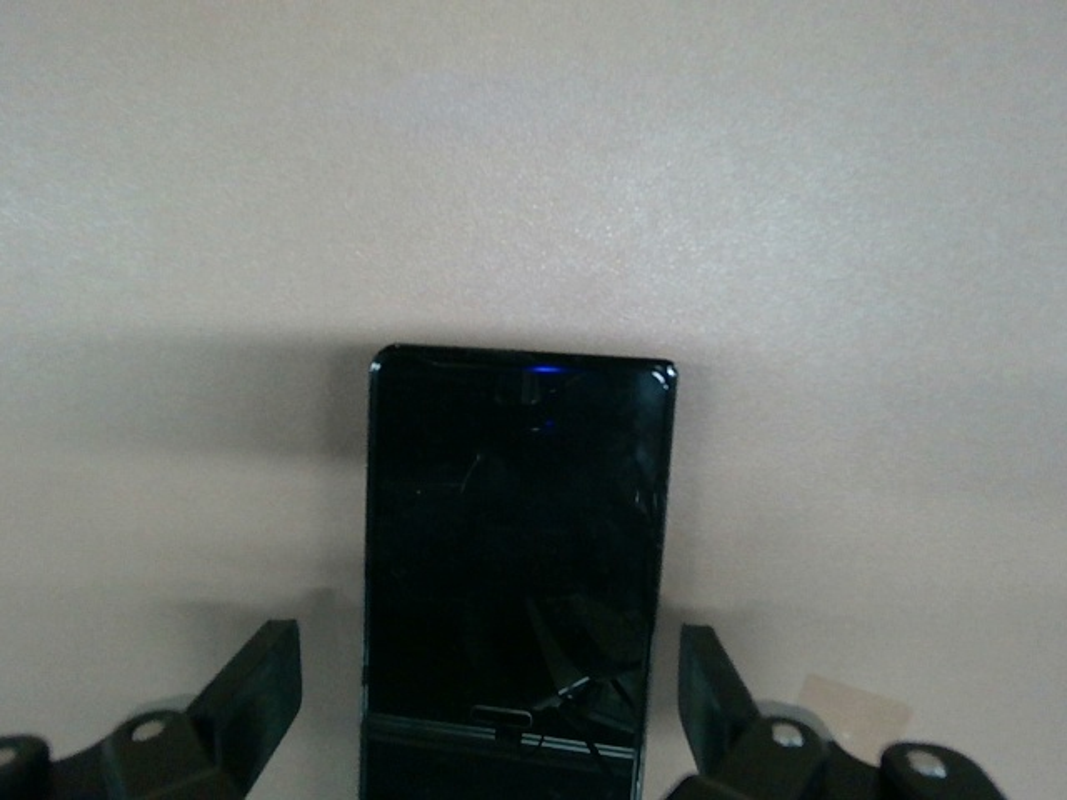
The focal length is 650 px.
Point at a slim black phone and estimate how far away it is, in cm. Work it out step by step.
Location: (517, 465)
Opposite edges: (365, 571), (658, 580)
Apparent size = sqrt((658 - 365)**2 + (580 - 571)**2) = 293 px
Physical size ~ 6.7 cm
Distance from the camera = focal length * physical size / apparent size = 650 * 6.7 / 293 = 14.9 cm
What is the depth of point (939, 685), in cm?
16.5
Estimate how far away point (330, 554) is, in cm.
16.5
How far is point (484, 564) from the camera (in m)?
0.15
